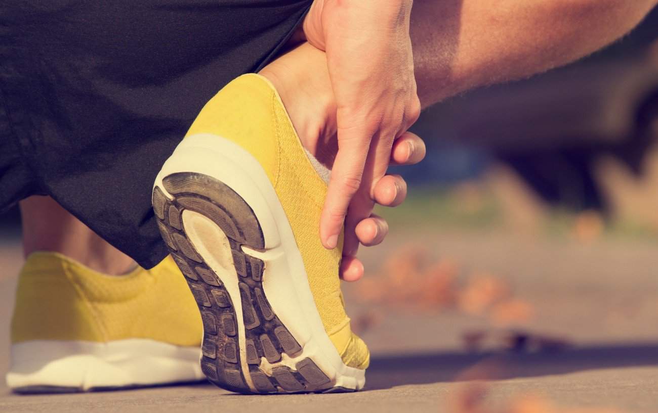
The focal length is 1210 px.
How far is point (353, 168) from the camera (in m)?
0.827
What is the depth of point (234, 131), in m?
0.803
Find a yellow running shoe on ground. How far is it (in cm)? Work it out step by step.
Position in the image: (258, 248)
Opposite edges: (216, 95), (295, 390)
Size in pixels = sqrt((295 - 216)^2 + (390 - 95)^2) = 305 px
Real size ≈ 20.5 cm
Depth = focal length * real size / size in pixels = 1210 * 20.5 / 305 = 81.3 cm
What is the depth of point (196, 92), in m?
0.881
